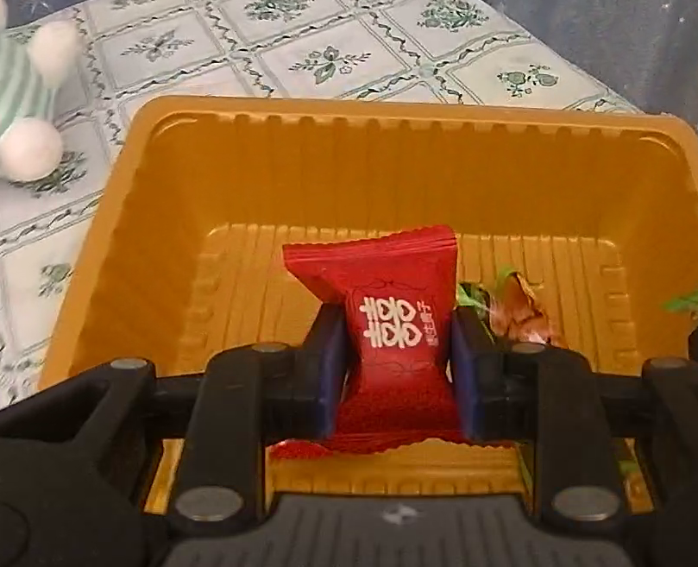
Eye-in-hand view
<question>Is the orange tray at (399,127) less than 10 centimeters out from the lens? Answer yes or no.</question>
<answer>no</answer>
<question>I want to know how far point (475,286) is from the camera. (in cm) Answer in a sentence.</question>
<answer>Point (475,286) is at a depth of 28.4 centimeters.</answer>
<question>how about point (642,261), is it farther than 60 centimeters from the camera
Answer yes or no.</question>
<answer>no</answer>
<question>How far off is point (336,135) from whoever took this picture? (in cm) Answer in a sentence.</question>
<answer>Looking through the camera, point (336,135) is about 28.8 centimeters away.</answer>
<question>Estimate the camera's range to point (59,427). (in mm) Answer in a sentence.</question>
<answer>The distance between the lens and point (59,427) is 84 millimeters.</answer>
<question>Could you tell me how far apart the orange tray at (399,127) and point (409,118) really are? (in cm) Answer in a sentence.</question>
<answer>The Euclidean distance from the orange tray at (399,127) to point (409,118) measures 0.6 centimeters.</answer>
